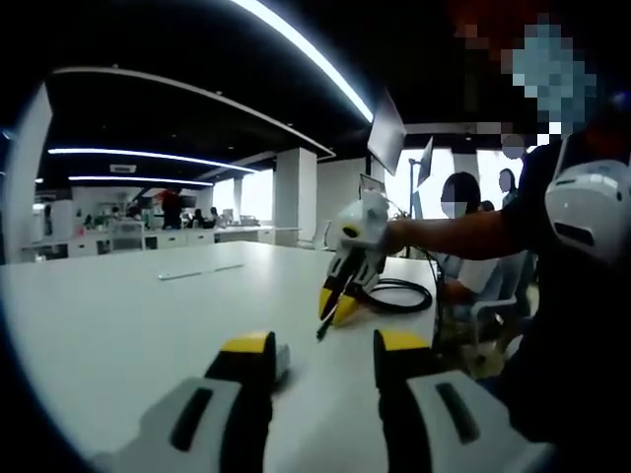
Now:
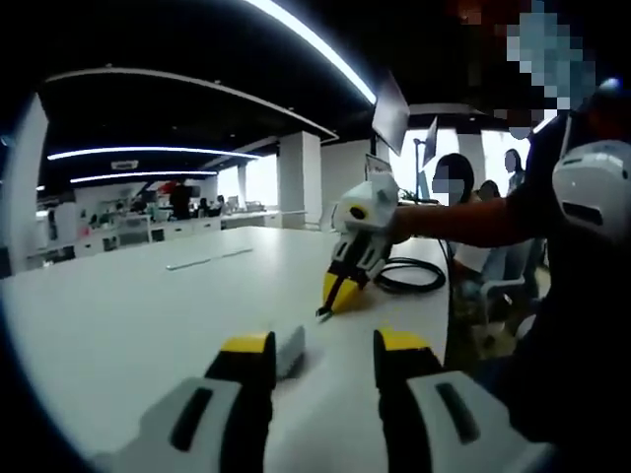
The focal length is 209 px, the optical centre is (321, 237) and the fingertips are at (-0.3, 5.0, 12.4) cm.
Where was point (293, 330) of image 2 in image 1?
[282, 346]
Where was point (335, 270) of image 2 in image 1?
[330, 285]
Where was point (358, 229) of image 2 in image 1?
[351, 245]
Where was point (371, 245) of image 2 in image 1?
[365, 261]
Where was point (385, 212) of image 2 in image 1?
[376, 229]
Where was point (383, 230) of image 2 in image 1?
[375, 246]
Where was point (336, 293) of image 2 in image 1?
[332, 307]
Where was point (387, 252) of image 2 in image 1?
[382, 267]
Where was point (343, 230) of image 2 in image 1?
[338, 246]
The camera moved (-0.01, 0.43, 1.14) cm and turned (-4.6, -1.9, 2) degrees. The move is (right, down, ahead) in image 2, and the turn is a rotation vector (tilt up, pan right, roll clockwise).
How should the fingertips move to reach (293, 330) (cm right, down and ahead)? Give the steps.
In image 1: (282, 346)
Lens distortion: too large to triangulate
Depth by eye ≈ 17.2 cm
Right of the camera ≈ -2.5 cm
Down from the camera ≈ 8.3 cm
From the fingertips = (right, down, depth) - fingertips = (-2.5, 8.3, 17.2) - (-0.3, 5.0, 12.4) = (-2.2, 3.3, 4.8) cm
Would closing now pinch that exact spot? no
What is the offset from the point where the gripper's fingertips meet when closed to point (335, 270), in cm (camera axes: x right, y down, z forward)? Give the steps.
In image 1: (330, 285)
Lens distortion: small
Without the rotation = (330, 285) rotated by (4.6, 1.9, -2) degrees = (338, 267)
Parallax in x = 338 - 335 = 3 px, too small to triangulate
Depth by eye ≈ 29.5 cm
Right of the camera = (x - centre x) × depth / focal length = (335 - 321) × 29.5 / 209 = 2.0 cm
Down from the camera = (y - centre y) × depth / focal length = (270 - 237) × 29.5 / 209 = 4.7 cm
From the fingertips = (right, down, depth) - fingertips = (2.0, 4.7, 29.5) - (-0.3, 5.0, 12.4) = (2.3, -0.3, 17.1) cm
Would closing now pinch that exact spot? no
